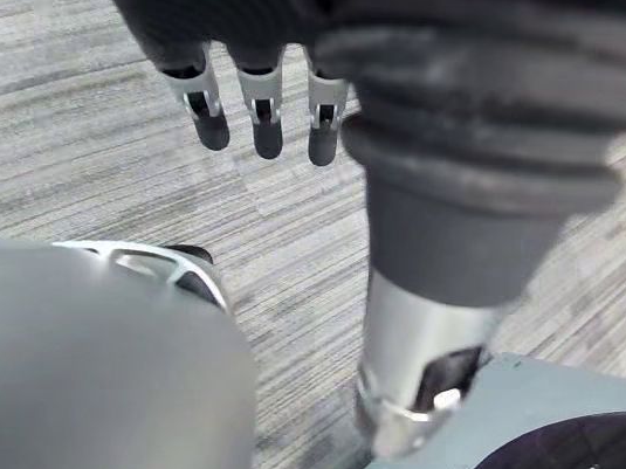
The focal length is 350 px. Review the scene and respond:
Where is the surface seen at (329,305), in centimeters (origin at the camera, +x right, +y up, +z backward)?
(2.7, -12.4, -61.0)

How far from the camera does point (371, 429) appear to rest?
0.10 metres

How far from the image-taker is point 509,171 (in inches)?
1.82

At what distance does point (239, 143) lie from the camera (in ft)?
1.87

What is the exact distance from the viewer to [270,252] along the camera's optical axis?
22.74 inches

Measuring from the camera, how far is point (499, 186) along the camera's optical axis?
0.153 feet

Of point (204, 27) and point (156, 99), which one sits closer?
point (204, 27)

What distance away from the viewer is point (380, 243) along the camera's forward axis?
0.206 ft

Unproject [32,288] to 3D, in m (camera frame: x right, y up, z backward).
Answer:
(-0.129, -0.025, -0.158)

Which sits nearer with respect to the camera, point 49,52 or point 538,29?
point 538,29

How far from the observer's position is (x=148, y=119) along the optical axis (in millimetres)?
522

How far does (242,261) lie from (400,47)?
0.53 meters

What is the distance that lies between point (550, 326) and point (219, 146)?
88.0 centimetres

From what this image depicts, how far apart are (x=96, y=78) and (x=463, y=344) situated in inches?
23.78

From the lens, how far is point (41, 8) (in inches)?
18.94

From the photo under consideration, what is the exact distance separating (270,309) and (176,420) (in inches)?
16.61

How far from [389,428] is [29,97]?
603 mm

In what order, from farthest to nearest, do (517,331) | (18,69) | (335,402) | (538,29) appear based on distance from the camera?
(517,331), (335,402), (18,69), (538,29)

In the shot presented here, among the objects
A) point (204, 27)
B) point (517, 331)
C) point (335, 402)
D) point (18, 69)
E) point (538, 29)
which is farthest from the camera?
point (517, 331)

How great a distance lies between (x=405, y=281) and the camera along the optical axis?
0.06m

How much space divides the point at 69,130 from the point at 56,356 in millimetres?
463

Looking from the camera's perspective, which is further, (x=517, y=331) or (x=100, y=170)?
(x=517, y=331)

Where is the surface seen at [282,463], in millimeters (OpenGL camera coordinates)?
(-49, -361, -556)
